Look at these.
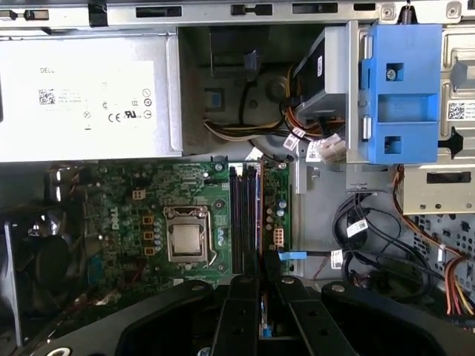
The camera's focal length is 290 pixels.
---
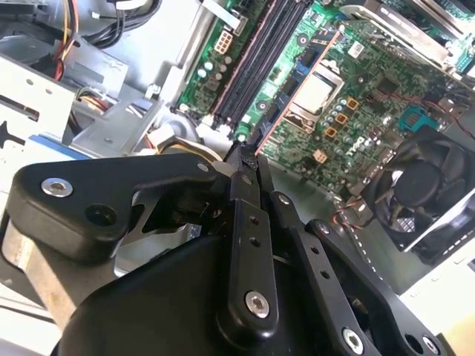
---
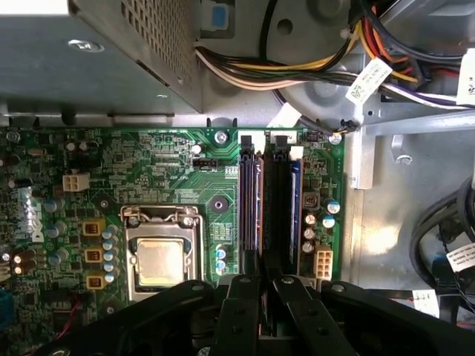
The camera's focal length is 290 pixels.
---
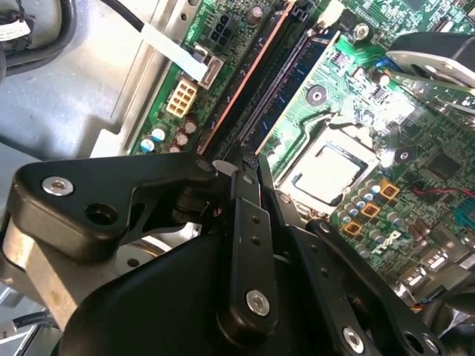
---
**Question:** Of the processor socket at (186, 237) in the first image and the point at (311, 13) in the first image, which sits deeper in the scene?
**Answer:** That's the processor socket at (186, 237) in the first image.

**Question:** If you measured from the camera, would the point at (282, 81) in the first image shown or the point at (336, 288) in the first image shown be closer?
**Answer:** The closer one is the point at (336, 288) in the first image shown.

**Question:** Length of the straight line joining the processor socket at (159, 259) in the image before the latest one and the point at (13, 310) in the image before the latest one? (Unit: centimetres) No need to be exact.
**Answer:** Best guess: 11 cm.

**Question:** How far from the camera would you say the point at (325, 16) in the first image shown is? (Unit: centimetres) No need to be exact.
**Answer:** The camera is 17 cm from the point at (325, 16) in the first image shown.

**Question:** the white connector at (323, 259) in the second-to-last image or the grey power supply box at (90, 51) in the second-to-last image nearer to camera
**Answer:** The grey power supply box is nearer.

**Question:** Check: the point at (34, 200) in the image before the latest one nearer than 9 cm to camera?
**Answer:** No

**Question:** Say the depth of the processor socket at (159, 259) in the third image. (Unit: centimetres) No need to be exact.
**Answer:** Roughly 19 cm from the viewpoint.

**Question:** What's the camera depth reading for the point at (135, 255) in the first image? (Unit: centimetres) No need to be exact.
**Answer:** Looks like 34 cm.

